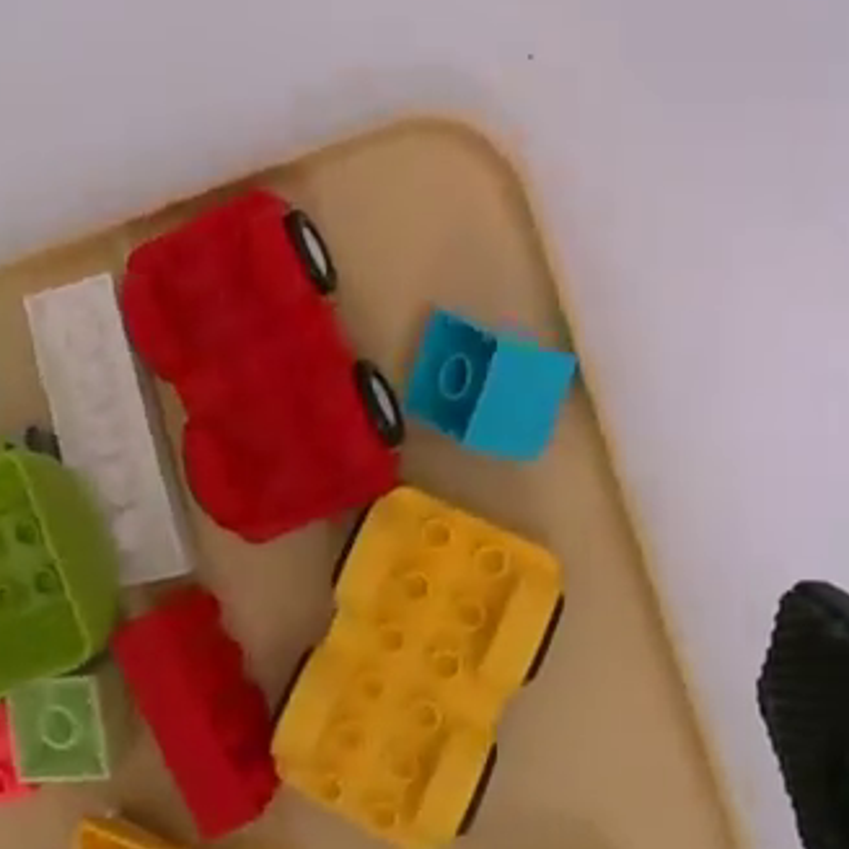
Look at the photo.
From which side should air be blown at the brown tray at x=604, y=788 to move it toward the photo's middle, right or left?
Answer:
Right.
To close the sideways distance to the little blue block at x=487, y=386, should the arm shift right or left as seen by the wrist camera?
Answer:
Right.
